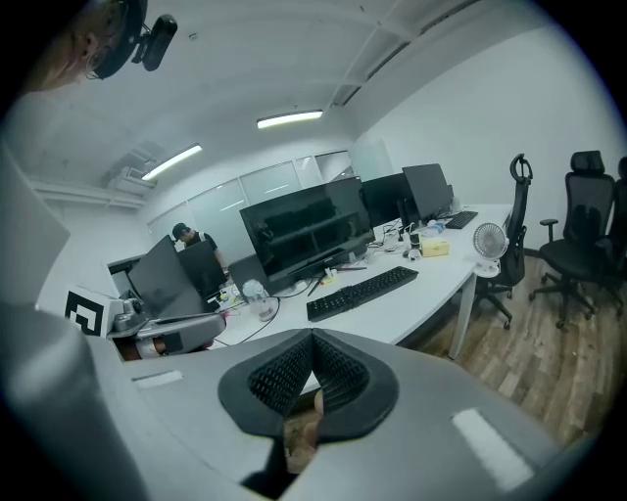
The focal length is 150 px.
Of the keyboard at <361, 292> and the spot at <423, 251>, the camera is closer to the keyboard at <361, 292>.
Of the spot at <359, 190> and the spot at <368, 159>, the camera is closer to the spot at <359, 190>.
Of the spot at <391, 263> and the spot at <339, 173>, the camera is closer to the spot at <391, 263>.
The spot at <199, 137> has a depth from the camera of 203 cm.
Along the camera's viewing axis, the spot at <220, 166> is 239 cm out.
